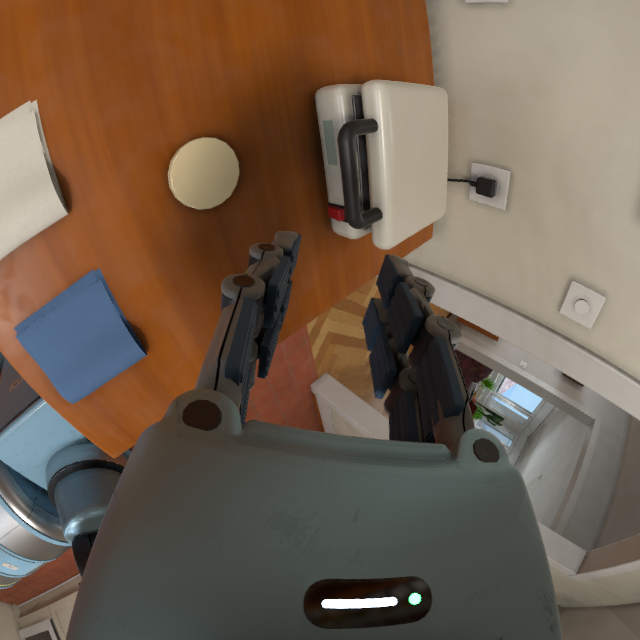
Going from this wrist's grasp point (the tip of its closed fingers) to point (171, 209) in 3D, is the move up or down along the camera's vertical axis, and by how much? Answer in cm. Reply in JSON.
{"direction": "up", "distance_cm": 9.5}

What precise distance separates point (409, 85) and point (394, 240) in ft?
0.61

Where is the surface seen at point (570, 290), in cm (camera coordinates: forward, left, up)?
(43.2, -50.1, 5.9)

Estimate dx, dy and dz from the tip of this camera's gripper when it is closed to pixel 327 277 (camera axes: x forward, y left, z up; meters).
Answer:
(0.289, -0.004, 0.053)

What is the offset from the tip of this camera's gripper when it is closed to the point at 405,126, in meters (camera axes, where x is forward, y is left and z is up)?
(0.107, -0.084, 0.196)

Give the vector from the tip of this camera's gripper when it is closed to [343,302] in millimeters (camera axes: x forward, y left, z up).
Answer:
(1634, -137, 96)

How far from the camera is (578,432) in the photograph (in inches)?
125.34

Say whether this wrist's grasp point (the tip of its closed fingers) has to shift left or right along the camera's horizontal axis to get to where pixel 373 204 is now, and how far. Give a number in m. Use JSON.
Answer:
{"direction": "right", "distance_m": 0.053}

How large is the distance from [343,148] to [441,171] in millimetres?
186

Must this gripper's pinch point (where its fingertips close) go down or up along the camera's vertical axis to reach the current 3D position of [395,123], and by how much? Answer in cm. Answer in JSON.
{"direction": "up", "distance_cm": 18.9}

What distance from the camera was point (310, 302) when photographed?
43.6cm

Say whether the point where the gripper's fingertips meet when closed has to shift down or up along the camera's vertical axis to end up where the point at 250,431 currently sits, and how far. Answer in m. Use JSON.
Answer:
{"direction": "down", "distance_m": 0.033}

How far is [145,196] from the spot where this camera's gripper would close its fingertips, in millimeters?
207

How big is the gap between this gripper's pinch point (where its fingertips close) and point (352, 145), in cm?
17.1

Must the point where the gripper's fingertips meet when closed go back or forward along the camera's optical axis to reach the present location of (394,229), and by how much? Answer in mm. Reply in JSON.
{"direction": "forward", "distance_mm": 173}

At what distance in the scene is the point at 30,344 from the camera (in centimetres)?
17.9

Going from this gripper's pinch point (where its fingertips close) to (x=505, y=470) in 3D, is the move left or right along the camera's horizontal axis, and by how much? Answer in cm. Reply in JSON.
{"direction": "right", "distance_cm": 3.3}

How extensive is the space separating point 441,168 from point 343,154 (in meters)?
0.18

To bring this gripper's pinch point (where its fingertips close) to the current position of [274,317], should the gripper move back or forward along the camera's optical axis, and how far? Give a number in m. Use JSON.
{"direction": "back", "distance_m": 0.041}

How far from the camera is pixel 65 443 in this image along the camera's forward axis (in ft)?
1.16
